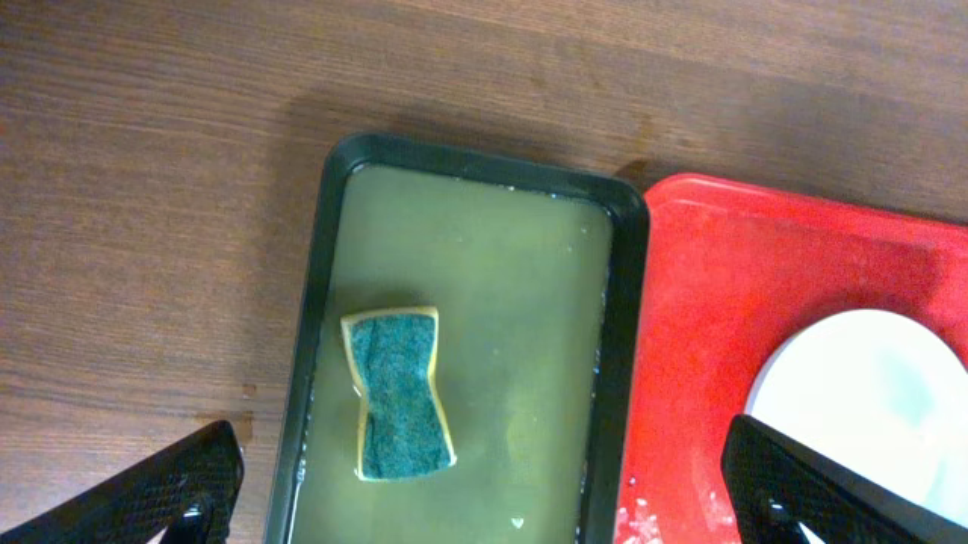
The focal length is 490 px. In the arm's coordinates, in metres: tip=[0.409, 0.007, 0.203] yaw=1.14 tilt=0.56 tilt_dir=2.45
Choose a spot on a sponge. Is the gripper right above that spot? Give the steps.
Sponge: pixel (404, 448)
Going straight down, the gripper lands at: (431, 360)
Offset right in the image ≈ -0.014 m
Offset up in the image ≈ -0.047 m
Image right, in the arm's axes = (cos(yaw), sin(yaw)) = (cos(1.14), sin(1.14)) = (0.418, 0.909)
Image up, in the arm's axes = (-sin(yaw), cos(yaw)) = (-0.909, 0.418)
Move = offset right * image right + offset up * image up = -0.014 * (0.418, 0.909) + (-0.047) * (-0.909, 0.418) = (0.037, -0.032) m
New position = tip + move = (0.409, 0.007) + (0.037, -0.032) = (0.446, -0.025) m
Distance to move = sqrt(0.037^2 + (-0.032)^2) = 0.049 m
Lined up (within 0.02 m)? 0.049 >= 0.02, so no
